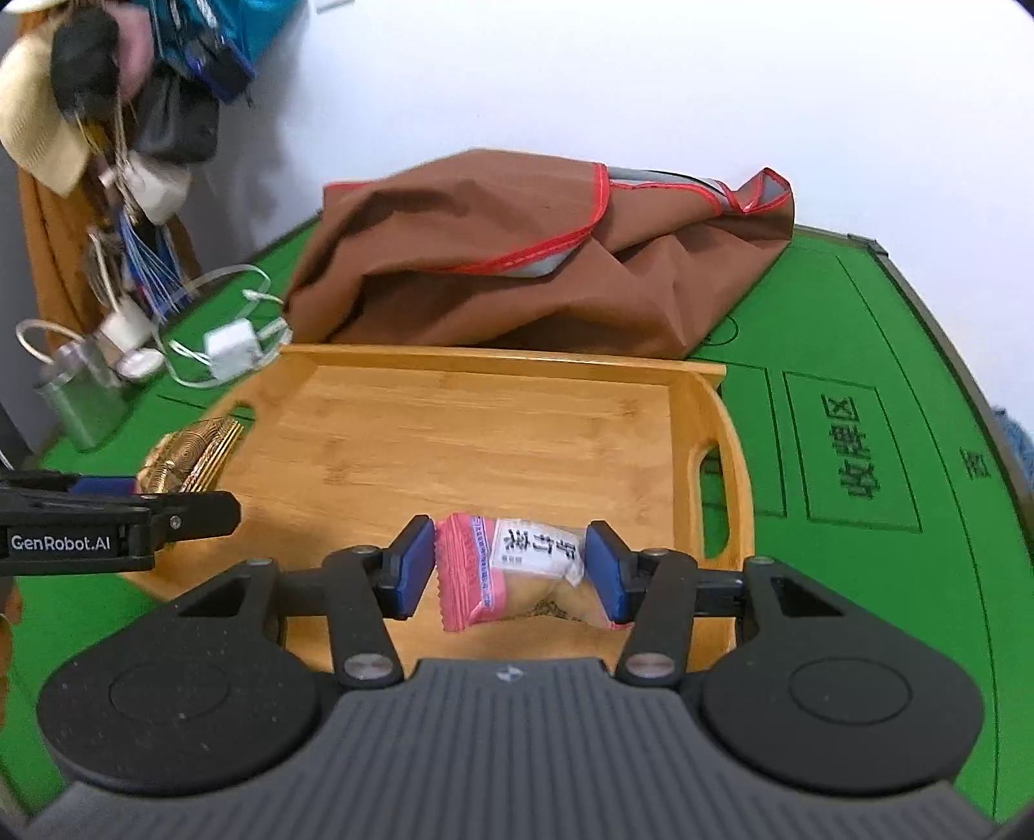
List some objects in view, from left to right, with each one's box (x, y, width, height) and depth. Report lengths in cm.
wooden tray: [127, 345, 627, 325]; 32.8 cm
blue bag: [183, 28, 72, 75]; 46.7 cm
white power adapter: [204, 319, 59, 64]; 42.0 cm
brown cloth cover: [286, 150, 508, 208]; 33.6 cm

